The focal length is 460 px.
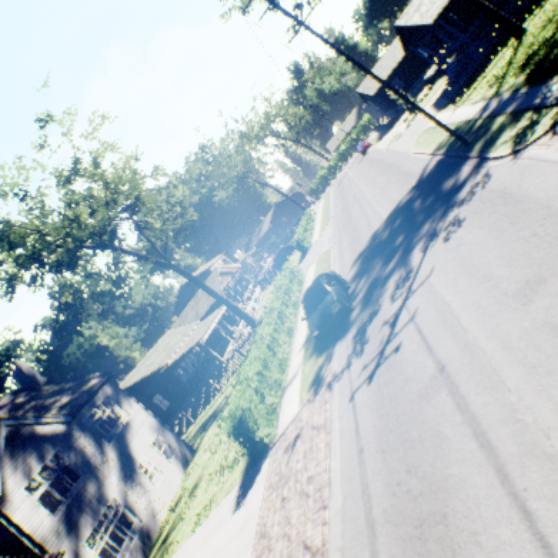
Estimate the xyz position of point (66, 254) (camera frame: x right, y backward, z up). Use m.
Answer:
(-13.34, -27.46, 1.62)

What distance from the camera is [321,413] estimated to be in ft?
48.9

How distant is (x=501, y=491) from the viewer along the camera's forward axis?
7.17m

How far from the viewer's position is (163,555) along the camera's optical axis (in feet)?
65.4

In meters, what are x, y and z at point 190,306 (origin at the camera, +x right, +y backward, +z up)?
(-10.82, -55.08, -2.87)

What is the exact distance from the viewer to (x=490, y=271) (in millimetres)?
11414

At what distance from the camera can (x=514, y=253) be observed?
10974 mm

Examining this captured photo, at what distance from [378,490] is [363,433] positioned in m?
2.09

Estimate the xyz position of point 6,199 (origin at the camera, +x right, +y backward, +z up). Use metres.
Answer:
(-16.44, -25.62, 4.86)

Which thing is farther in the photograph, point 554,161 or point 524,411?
point 554,161

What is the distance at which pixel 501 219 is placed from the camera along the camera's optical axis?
12686 millimetres

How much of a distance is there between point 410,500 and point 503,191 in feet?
30.0

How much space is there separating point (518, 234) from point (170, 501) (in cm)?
2208

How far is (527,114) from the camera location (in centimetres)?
1596

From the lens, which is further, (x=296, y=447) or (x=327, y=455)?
(x=296, y=447)

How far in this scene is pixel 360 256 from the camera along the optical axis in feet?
81.3

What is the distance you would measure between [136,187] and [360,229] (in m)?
14.4

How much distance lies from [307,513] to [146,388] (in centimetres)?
3384

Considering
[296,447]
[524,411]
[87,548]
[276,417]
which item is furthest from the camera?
[87,548]

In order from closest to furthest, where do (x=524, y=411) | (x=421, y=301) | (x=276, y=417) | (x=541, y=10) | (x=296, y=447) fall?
1. (x=524, y=411)
2. (x=421, y=301)
3. (x=296, y=447)
4. (x=276, y=417)
5. (x=541, y=10)

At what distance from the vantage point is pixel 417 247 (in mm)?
17357

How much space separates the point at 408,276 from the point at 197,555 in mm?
11636

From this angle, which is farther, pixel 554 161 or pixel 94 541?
pixel 94 541
